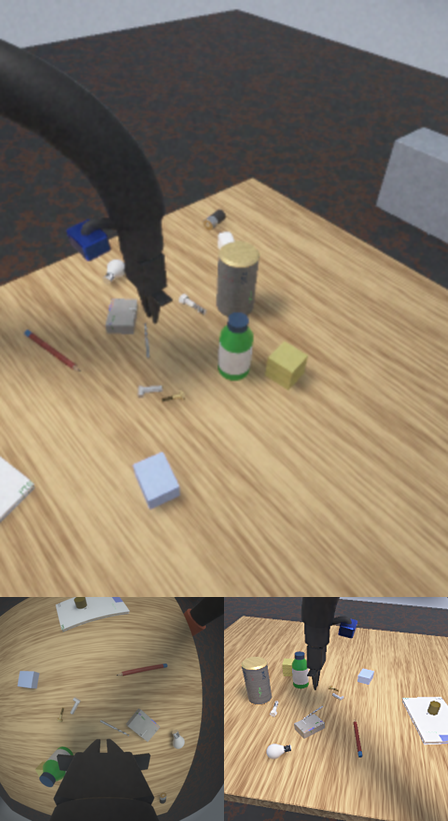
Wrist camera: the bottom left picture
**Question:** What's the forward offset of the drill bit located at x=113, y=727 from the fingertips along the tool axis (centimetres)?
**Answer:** about 6.4 centimetres

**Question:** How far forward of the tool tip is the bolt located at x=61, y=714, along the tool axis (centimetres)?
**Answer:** about 6.3 centimetres

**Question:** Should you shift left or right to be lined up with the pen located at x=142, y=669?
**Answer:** right

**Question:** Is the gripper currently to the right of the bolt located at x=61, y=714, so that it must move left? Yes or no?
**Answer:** yes

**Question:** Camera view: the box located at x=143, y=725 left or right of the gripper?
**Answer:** right

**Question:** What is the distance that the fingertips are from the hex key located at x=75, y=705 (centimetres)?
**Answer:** about 10.2 centimetres

